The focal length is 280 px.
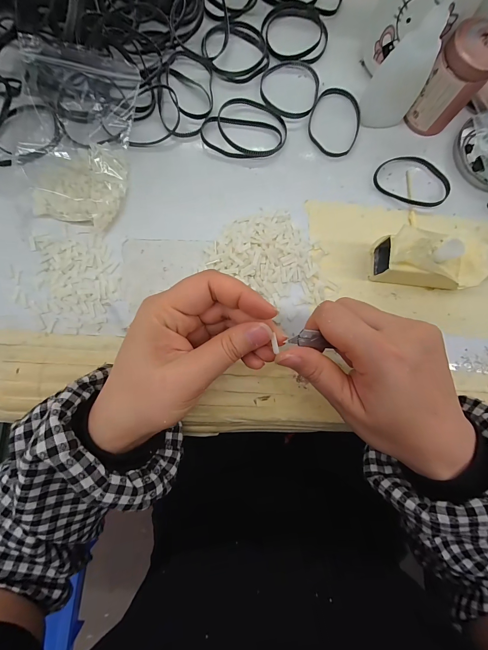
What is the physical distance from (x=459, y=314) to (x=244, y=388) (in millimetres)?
203

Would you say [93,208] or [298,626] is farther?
[298,626]

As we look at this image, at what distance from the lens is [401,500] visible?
0.593ft

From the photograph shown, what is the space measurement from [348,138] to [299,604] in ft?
1.744

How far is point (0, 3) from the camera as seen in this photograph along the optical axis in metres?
0.255

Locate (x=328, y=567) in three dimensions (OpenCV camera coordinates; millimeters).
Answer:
(109, 313, 362)

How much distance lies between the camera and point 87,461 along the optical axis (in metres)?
0.156

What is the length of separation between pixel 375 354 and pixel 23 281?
272 mm

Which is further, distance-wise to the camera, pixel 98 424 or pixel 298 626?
pixel 298 626

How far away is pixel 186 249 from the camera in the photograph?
24.6 cm

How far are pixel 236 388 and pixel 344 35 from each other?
0.353m

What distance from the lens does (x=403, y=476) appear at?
20.0 centimetres

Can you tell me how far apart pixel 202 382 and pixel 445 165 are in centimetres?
30.8

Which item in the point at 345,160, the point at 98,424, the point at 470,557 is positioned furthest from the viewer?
the point at 345,160

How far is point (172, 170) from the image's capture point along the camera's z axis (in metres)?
0.253

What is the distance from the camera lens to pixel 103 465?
6.42 inches

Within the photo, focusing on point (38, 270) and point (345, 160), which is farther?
point (345, 160)

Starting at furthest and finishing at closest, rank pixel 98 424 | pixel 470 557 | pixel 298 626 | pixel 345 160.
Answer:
pixel 298 626
pixel 345 160
pixel 470 557
pixel 98 424

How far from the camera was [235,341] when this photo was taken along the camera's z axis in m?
0.168

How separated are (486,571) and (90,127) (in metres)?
0.459

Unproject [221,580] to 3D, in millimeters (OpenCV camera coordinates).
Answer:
(-29, 331, 365)

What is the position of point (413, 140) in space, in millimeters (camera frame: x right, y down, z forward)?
(166, -180, 274)

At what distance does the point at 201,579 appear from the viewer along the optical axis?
1.185 ft
